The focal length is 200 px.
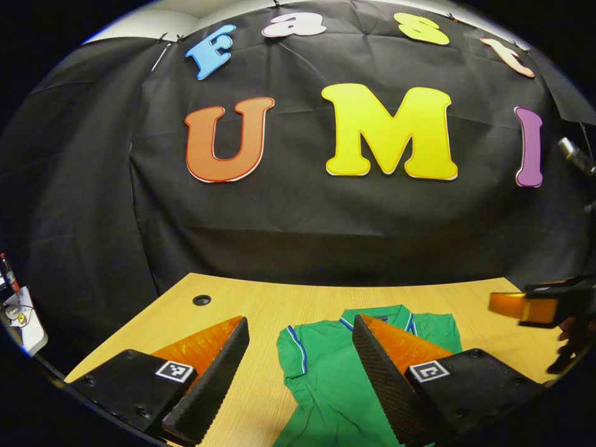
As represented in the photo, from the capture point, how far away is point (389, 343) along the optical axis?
0.084m

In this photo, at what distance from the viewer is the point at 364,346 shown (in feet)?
0.319

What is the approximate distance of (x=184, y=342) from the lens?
3.06 inches
